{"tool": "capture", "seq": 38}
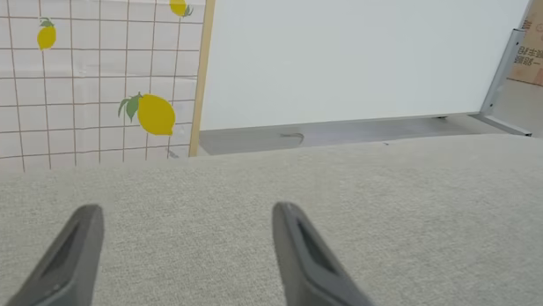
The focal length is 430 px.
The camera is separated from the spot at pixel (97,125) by 78.6 cm.
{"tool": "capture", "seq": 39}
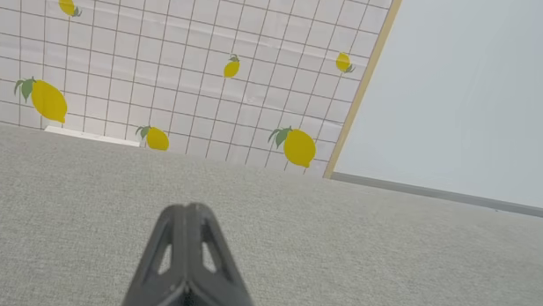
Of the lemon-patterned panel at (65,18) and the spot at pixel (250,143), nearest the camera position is the lemon-patterned panel at (65,18).
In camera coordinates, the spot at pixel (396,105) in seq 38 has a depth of 145.8 cm.
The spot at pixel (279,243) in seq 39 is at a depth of 36.3 cm.
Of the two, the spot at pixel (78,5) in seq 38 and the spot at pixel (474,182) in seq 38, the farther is the spot at pixel (78,5) in seq 38.
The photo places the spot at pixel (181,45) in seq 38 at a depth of 80.8 cm.
